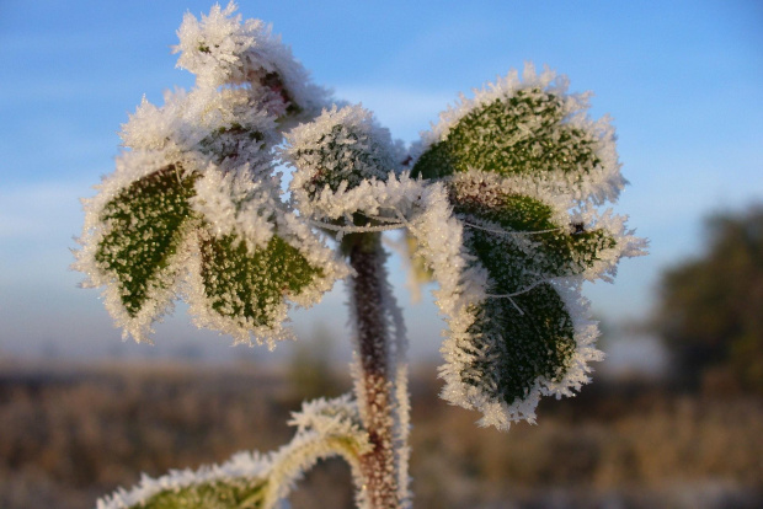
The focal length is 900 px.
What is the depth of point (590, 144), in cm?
11.0
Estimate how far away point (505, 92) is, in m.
0.112
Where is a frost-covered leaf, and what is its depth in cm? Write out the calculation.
Location: (518, 241)
Endpoints: (506, 428), (528, 67)
Apparent size = sqrt((528 - 506)**2 + (428 - 67)**2) = 362 px
Real size ~ 4.3 cm
Depth = focal length * real size / apparent size = 900 * 4.3 / 362 = 10.7 cm
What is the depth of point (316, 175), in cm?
10.2
